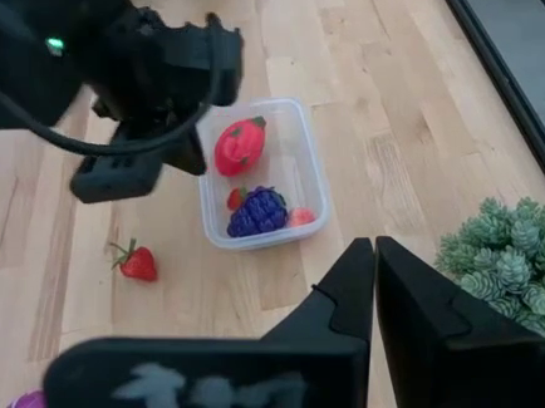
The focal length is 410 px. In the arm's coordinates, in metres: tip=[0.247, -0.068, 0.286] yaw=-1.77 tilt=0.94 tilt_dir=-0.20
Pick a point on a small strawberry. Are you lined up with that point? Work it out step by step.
Small strawberry: pixel (136, 263)
Spot straight below the gripper: (341, 389)
Offset right in the image ≈ -0.197 m
Offset up in the image ≈ 0.104 m
Image right, in the arm's axes = (cos(yaw), sin(yaw)) = (cos(-1.77), sin(-1.77)) = (-0.198, -0.980)
Image up, in the arm's axes = (-sin(yaw), cos(yaw)) = (0.980, -0.198)
Move = offset right · image right + offset up · image up = -0.197 · (-0.198, -0.980) + 0.104 · (0.980, -0.198) = (0.141, 0.172) m
Goal = tip + move = (0.247, -0.068) + (0.141, 0.172) = (0.388, 0.104) m
Length of the move = √(0.141² + 0.172²) = 0.222 m
Lined up (within 0.02 m)? 0.222 ≥ 0.02, so no
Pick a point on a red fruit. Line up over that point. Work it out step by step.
Red fruit: pixel (242, 139)
Spot straight below the gripper: (341, 389)
Offset right in the image ≈ -0.106 m
Offset up in the image ≈ 0.238 m
Image right, in the arm's axes = (cos(yaw), sin(yaw)) = (cos(-1.77), sin(-1.77)) = (-0.198, -0.980)
Image up, in the arm's axes = (-sin(yaw), cos(yaw)) = (0.980, -0.198)
Move = offset right · image right + offset up · image up = -0.106 · (-0.198, -0.980) + 0.238 · (0.980, -0.198) = (0.254, 0.057) m
Goal = tip + move = (0.247, -0.068) + (0.254, 0.057) = (0.501, -0.011) m
Length of the move = √(0.254² + 0.057²) = 0.260 m
Already lined up (within 0.02 m)? 0.260 ≥ 0.02, so no
